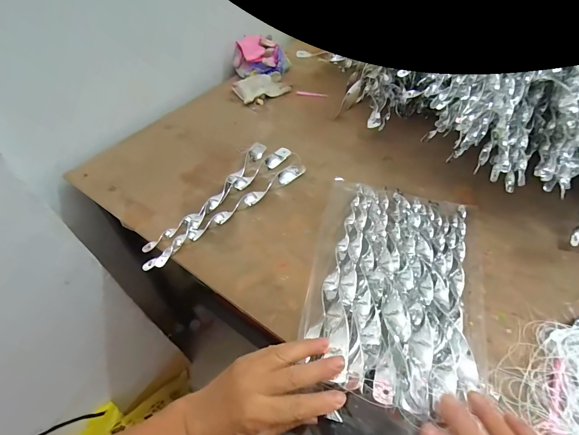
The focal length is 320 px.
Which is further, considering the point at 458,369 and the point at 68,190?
the point at 68,190

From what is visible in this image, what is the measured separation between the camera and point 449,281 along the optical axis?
1.302ft

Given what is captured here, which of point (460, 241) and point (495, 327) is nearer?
point (495, 327)

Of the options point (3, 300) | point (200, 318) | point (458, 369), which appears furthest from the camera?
point (200, 318)

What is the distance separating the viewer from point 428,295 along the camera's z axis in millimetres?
355

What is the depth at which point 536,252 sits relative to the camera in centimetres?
43.7

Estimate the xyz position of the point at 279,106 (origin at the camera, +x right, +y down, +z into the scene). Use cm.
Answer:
(-2.3, -25.1, 72.8)

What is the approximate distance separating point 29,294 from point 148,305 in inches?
18.04

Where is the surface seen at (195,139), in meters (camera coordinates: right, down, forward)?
(-0.199, -0.165, 0.678)

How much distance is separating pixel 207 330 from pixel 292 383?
96.5 centimetres

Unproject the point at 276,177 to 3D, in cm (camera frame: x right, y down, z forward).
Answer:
(-2.2, -6.6, 53.0)

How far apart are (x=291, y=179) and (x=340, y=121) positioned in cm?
21.6

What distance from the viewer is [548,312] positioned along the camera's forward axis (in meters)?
0.38

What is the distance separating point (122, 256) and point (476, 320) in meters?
0.74

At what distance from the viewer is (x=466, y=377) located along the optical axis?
1.017 ft

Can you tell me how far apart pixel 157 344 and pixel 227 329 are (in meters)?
0.36

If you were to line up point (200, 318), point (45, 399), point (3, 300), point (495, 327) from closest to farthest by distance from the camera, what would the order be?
point (495, 327)
point (3, 300)
point (45, 399)
point (200, 318)

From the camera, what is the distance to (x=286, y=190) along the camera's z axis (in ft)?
1.75

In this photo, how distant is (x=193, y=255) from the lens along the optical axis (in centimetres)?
45.3

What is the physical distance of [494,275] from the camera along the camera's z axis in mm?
414

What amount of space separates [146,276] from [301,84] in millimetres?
653

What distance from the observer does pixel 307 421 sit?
286 mm

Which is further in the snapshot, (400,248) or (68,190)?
(68,190)
